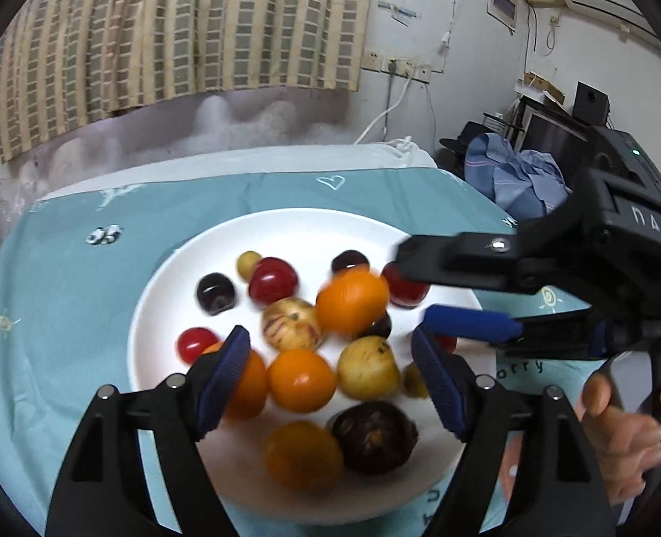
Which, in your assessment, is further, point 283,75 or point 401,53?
point 401,53

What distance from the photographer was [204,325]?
178 millimetres

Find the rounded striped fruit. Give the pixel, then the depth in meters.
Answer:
(292, 324), 0.156 meters

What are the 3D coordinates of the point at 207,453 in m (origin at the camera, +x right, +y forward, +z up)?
(-0.066, 0.106, -0.101)

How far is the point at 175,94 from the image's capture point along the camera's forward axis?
0.547m

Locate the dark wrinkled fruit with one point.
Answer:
(375,438)

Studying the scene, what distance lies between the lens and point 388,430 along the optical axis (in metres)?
0.115

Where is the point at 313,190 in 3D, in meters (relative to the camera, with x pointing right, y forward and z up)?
(-0.023, 0.353, 0.107)

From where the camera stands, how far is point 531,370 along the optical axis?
167mm

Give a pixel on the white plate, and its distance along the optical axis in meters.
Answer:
[157,313], 0.158 meters

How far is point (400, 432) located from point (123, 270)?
272 millimetres

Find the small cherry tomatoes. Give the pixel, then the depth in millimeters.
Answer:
(196, 344), 142 millimeters

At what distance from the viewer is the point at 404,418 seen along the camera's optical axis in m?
0.123

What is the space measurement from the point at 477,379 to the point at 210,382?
0.090 m

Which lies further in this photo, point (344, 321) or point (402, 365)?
point (402, 365)

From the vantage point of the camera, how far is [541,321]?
0.370ft

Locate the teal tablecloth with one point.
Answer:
[71,313]

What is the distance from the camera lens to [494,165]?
0.825 meters

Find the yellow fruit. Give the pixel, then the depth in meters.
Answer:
(367, 366), 0.138 meters

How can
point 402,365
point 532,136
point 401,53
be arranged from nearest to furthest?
1. point 402,365
2. point 401,53
3. point 532,136

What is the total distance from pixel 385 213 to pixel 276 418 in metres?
0.264

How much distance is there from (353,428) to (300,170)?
375 mm

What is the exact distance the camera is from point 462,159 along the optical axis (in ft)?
3.081
